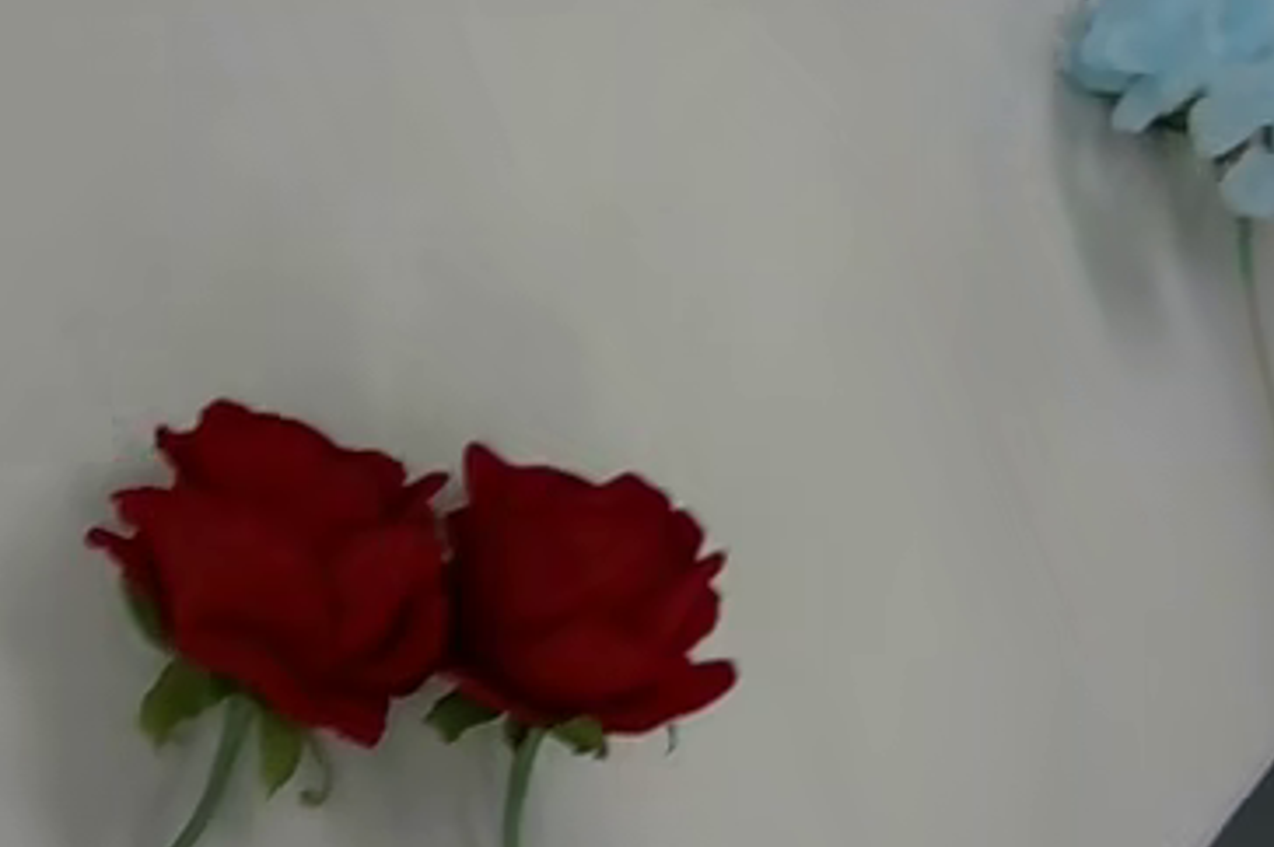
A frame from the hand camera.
Prompt: Tell me how wide the red flower located at (288, 568) is. [cm] Tell me briefly.
Response: The width across the red flower located at (288, 568) works out to 8.1 cm.

Prompt: What's the range from the camera to the red flower located at (288, 568) (cm)? Tell me briefly.
Response: From the viewpoint of this photo, the red flower located at (288, 568) is 29.8 cm away.

